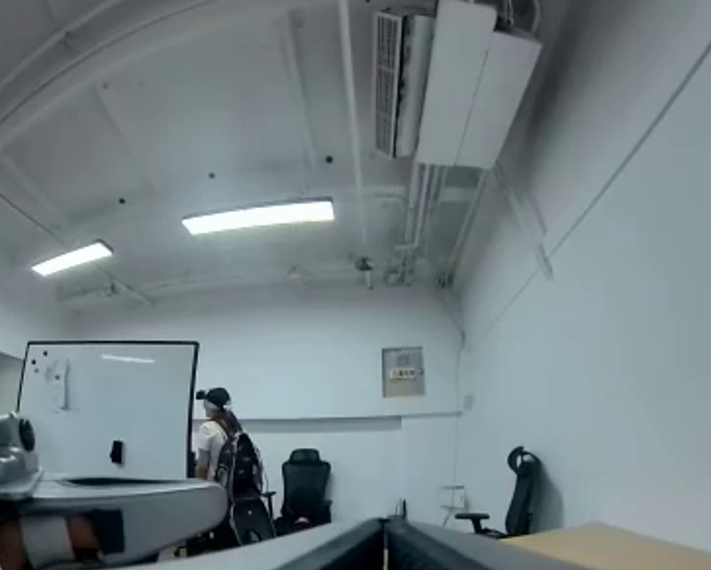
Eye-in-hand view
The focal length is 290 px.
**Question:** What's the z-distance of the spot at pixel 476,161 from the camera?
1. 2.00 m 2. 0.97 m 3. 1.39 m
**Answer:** 1.

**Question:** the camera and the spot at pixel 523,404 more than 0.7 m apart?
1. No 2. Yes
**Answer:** 2.

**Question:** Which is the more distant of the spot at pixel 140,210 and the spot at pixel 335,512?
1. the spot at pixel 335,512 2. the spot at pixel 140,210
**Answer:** 2.

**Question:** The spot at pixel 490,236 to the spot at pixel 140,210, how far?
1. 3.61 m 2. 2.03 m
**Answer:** 1.

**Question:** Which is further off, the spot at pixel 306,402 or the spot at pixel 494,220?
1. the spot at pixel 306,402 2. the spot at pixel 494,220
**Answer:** 1.

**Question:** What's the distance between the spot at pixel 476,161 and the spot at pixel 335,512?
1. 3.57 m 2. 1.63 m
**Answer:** 1.

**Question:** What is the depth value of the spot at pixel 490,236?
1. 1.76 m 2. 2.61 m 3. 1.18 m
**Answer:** 2.

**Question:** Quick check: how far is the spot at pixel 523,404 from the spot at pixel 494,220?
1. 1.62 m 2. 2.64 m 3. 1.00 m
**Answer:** 1.

